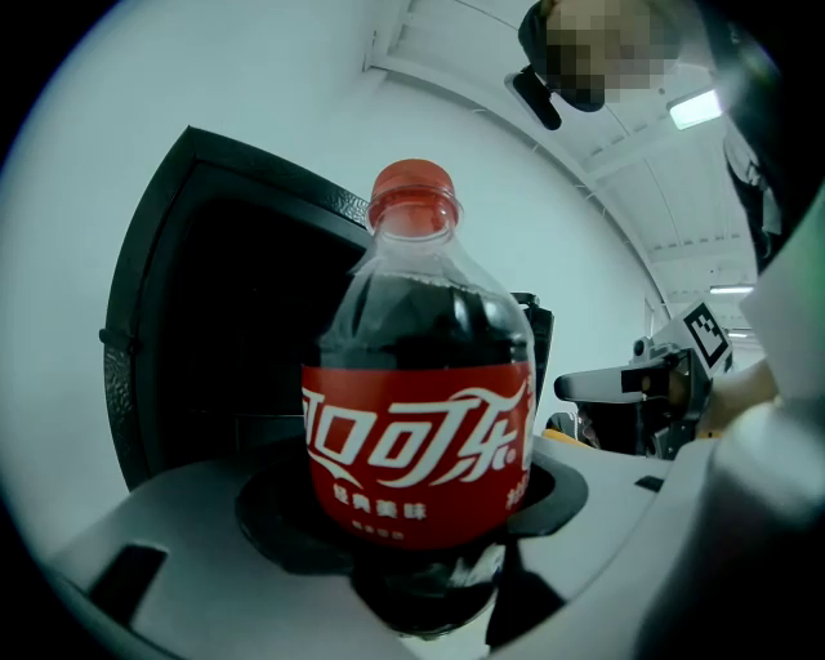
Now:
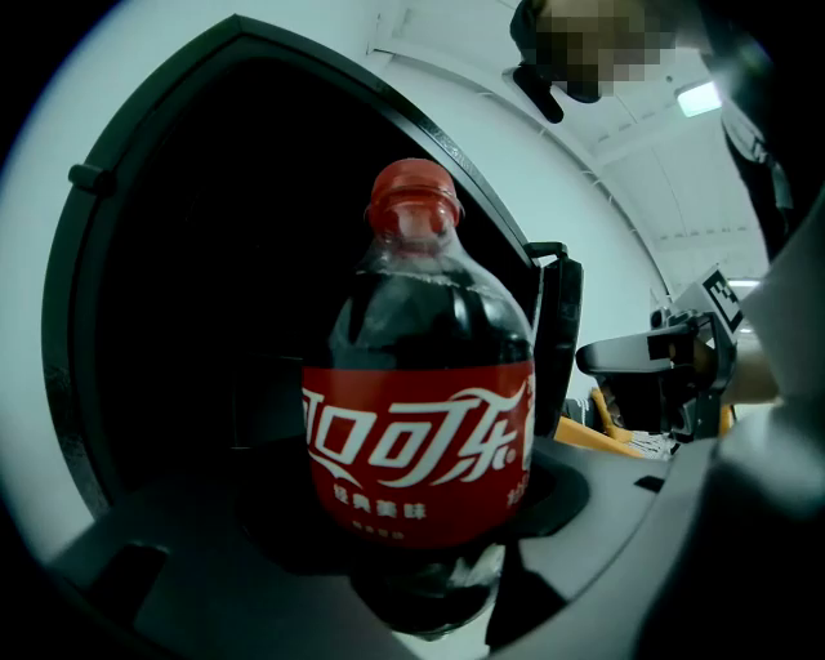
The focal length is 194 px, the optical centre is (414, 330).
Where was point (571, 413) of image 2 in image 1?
[563, 426]
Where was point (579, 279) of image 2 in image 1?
[546, 327]
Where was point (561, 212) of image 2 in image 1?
[553, 228]
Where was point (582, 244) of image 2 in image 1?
[572, 259]
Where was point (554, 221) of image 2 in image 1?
[545, 238]
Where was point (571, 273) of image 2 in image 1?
[541, 322]
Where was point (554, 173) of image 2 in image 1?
[547, 189]
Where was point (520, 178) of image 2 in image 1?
[512, 197]
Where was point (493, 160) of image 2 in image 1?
[485, 180]
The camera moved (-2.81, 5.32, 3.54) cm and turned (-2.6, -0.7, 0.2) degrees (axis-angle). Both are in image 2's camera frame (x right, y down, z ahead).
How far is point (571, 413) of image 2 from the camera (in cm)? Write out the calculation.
Same point in image 1: (563, 426)
Lens distortion: too large to triangulate
Depth ≈ 114.4 cm
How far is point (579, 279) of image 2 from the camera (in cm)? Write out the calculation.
Same point in image 1: (546, 327)
Lens distortion: too large to triangulate
Depth ≈ 20.9 cm
